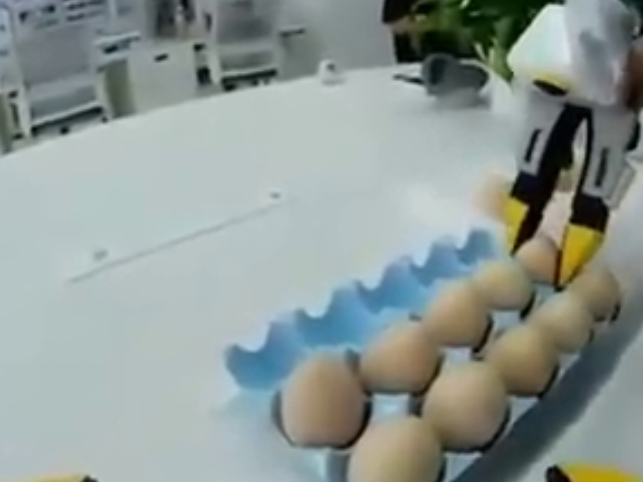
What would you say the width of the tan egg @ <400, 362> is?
Roughly 4.3 centimetres.
